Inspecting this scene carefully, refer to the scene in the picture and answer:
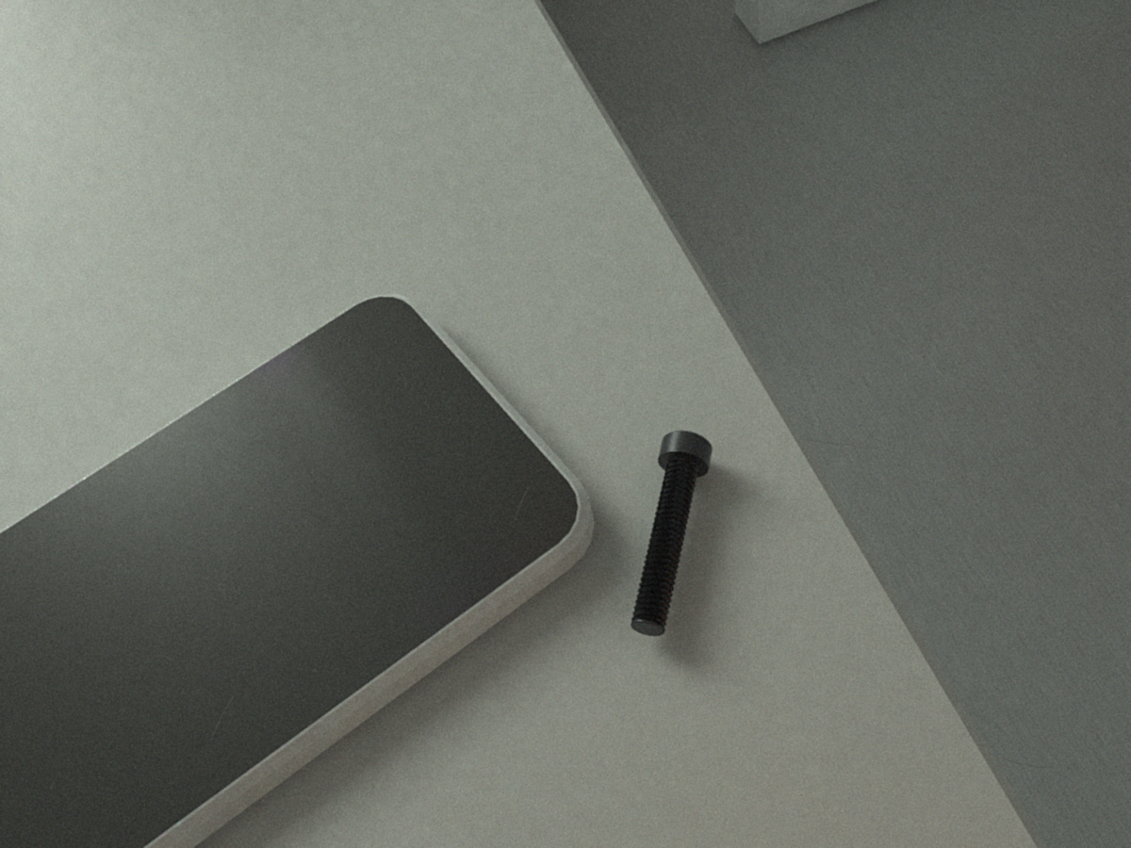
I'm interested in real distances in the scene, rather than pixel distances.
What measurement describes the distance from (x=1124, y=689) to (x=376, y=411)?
3.510 feet

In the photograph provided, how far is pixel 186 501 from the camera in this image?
0.681ft

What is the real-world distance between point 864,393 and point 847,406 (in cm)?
2.7

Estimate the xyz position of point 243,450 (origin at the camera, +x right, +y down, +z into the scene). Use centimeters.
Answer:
(-6.2, 0.5, 21.2)

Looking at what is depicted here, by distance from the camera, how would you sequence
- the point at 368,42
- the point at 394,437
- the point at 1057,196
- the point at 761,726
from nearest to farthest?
the point at 761,726, the point at 394,437, the point at 368,42, the point at 1057,196

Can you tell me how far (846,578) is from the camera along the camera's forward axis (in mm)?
188

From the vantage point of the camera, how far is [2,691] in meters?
0.192

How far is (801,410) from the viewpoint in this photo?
1.303 meters

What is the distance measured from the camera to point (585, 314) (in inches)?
8.96

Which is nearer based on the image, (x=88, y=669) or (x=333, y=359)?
(x=88, y=669)

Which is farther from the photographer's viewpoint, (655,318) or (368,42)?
(368,42)

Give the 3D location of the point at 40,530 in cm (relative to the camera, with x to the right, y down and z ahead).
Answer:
(-9.9, 2.0, 20.9)

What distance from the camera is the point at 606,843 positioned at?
170mm

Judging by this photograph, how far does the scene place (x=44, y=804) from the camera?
0.588ft

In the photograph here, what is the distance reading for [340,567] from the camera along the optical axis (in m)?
0.195

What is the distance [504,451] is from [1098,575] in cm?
110.1

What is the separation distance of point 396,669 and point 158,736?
1.60 inches
